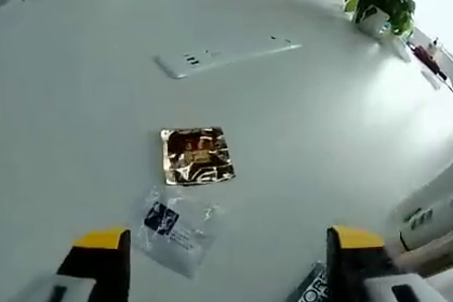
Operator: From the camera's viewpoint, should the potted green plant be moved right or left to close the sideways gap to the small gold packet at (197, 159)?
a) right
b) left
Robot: b
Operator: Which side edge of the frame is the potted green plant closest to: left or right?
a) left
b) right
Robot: b
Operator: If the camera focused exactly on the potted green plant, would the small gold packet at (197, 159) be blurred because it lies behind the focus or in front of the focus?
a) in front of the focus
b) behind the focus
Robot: a
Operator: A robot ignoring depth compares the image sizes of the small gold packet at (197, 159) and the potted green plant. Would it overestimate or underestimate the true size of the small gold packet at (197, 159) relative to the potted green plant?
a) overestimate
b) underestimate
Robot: a
